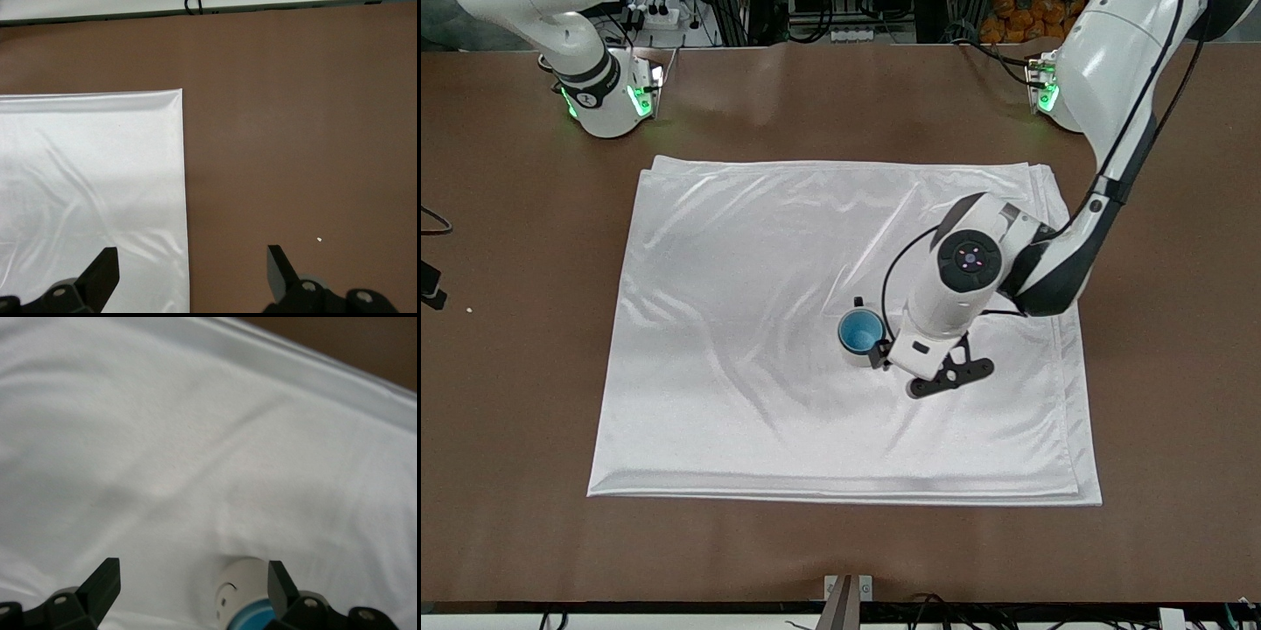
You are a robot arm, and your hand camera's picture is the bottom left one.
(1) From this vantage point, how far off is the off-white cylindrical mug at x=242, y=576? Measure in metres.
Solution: about 0.263 m
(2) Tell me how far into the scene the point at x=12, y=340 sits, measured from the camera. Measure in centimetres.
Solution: about 24.7 cm
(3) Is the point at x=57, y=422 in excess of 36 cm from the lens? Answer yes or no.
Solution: no
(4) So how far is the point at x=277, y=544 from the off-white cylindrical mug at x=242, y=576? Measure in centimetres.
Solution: about 6.4 cm
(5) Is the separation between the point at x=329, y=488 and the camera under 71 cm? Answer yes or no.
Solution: yes
